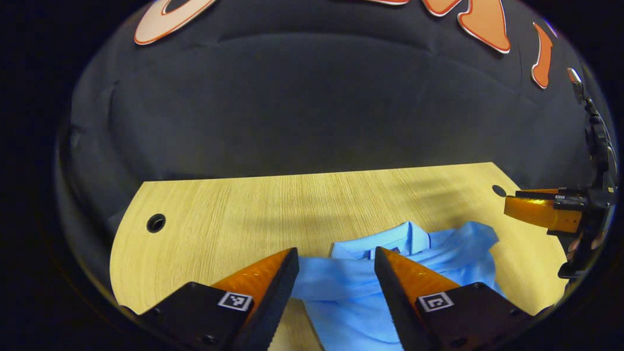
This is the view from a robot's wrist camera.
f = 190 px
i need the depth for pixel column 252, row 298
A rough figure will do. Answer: about 7 centimetres
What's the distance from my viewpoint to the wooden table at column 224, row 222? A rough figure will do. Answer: about 30 centimetres
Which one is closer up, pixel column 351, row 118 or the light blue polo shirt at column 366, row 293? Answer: the light blue polo shirt at column 366, row 293
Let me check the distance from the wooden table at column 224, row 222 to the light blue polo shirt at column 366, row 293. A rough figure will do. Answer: about 26 centimetres
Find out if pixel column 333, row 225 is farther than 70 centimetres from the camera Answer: no
